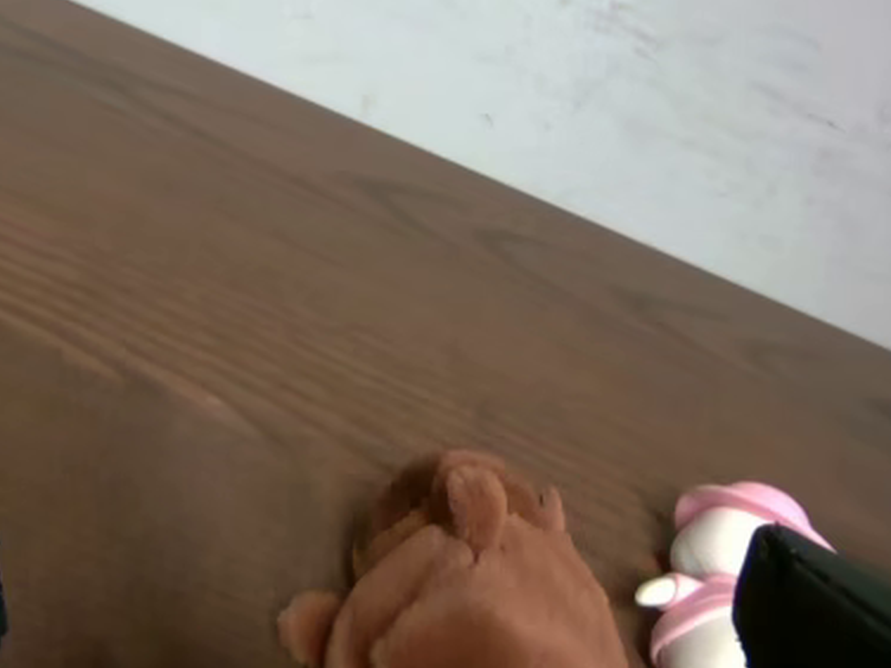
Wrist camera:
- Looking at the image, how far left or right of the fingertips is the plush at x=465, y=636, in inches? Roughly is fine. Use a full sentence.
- In the left-right direction, the plush at x=465, y=636 is displaced from the claw by 1 inch to the right.
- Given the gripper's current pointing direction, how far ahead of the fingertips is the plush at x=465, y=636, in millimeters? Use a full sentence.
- The forward offset of the plush at x=465, y=636 from the gripper's fingertips along the tool axis is 56 millimeters.
